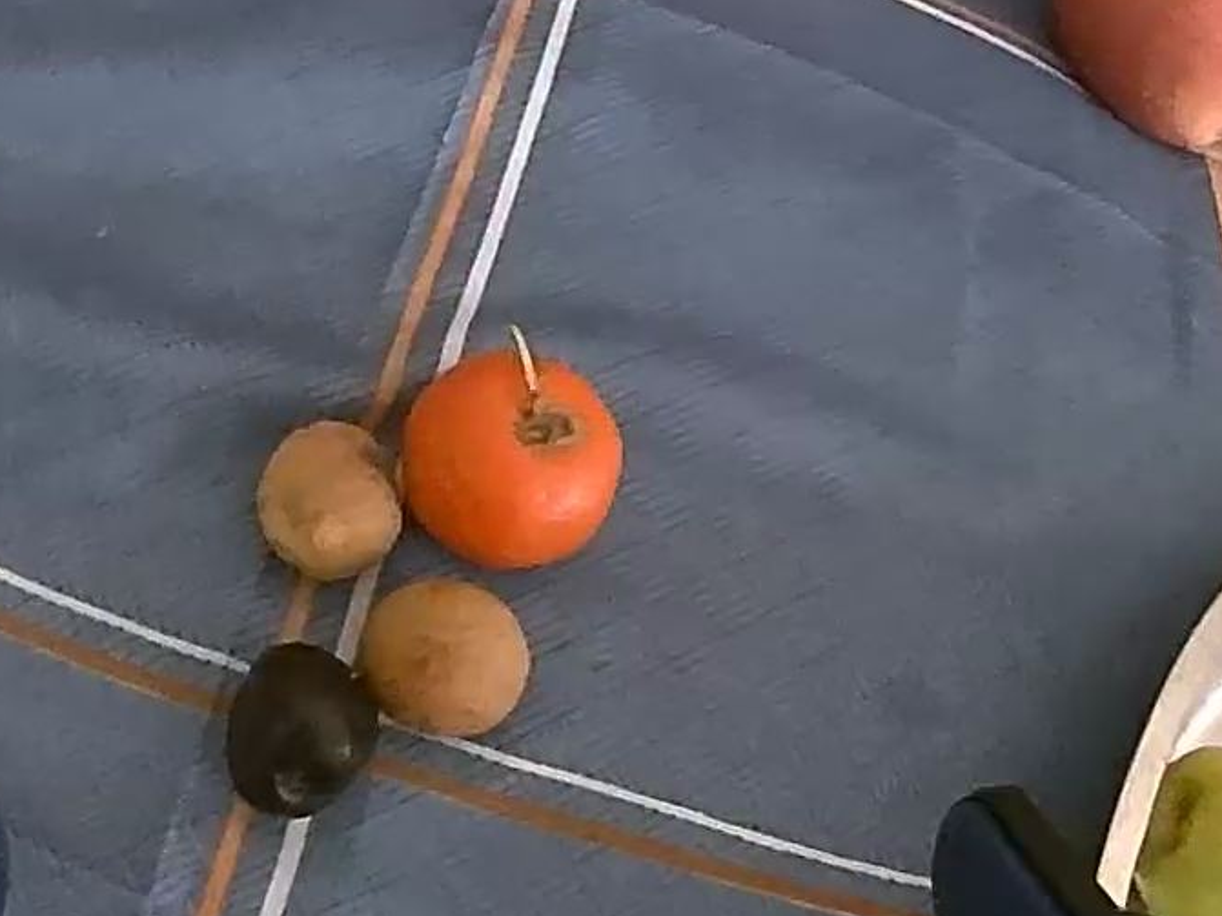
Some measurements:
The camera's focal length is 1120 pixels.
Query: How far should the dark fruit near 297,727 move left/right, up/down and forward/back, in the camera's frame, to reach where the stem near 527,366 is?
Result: 1.4 inches to the right, 2.1 inches up, 0.6 inches forward
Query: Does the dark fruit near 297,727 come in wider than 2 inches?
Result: no
